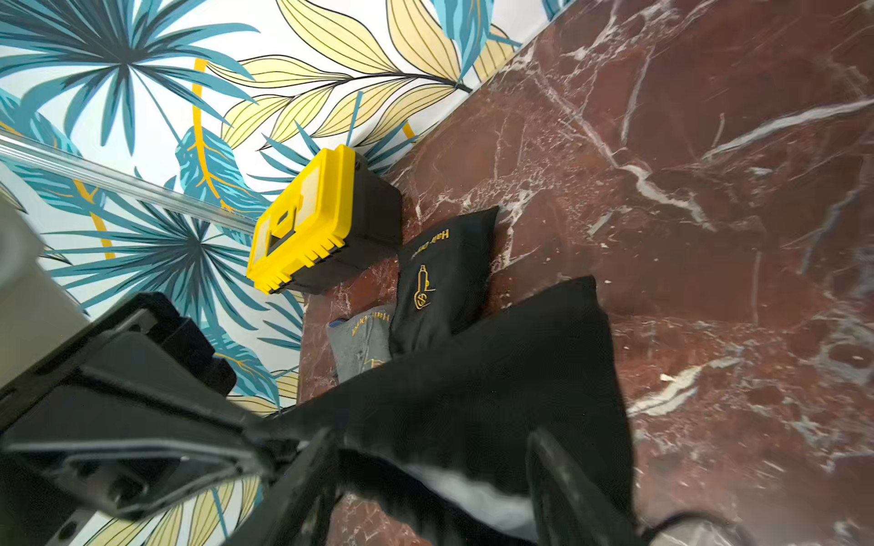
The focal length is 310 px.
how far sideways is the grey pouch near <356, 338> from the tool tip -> It comes to 12.7 centimetres left.
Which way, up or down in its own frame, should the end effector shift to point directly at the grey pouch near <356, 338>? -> For pointing at the grey pouch near <356, 338>, the required vertical shift in the gripper's frame is down.
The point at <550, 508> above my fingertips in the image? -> No.
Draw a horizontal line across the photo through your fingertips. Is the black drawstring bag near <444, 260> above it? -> Yes.
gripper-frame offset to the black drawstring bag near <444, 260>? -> You'd move 1.8 centimetres right, 9.7 centimetres down and 33.2 centimetres forward.
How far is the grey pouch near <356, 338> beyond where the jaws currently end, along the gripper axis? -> 35.5 centimetres or so.
